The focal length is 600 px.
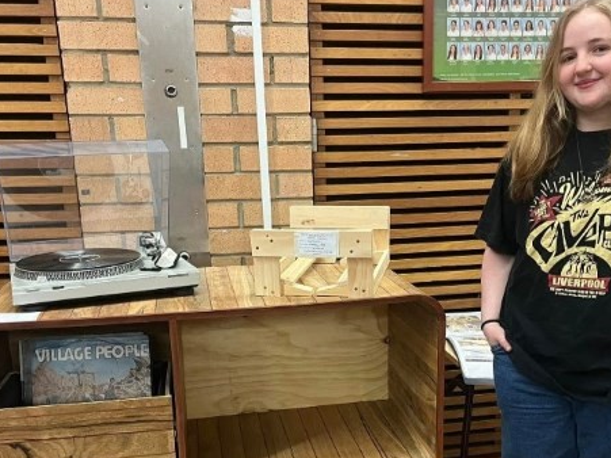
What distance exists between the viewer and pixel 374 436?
177 cm

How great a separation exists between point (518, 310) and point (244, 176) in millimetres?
1022

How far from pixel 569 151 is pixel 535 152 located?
0.24 feet

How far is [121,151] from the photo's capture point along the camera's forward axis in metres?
1.89

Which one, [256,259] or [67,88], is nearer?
[256,259]

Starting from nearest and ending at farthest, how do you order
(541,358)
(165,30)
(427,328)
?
1. (541,358)
2. (427,328)
3. (165,30)

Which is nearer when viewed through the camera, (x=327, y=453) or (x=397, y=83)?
(x=327, y=453)

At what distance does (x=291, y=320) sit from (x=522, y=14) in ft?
4.30

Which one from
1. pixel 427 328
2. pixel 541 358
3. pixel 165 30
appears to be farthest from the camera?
pixel 165 30

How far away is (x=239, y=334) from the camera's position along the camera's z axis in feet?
6.29

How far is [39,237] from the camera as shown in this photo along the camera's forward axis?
180 centimetres

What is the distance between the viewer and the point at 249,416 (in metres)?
1.95

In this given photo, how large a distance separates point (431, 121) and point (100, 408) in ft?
4.53

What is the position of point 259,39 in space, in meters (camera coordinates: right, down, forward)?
(-0.14, -0.59, 1.91)

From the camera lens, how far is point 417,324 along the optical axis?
167cm

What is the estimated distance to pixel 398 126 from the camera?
210 cm

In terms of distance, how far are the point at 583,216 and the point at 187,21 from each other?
1.30 meters

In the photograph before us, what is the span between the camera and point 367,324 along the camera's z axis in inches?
76.9

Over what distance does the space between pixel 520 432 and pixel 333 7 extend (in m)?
1.43

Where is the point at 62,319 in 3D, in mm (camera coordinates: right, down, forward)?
(-540, 202, 1403)

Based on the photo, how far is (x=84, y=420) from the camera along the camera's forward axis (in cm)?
148

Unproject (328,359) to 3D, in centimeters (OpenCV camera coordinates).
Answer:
(8, 43, 196)
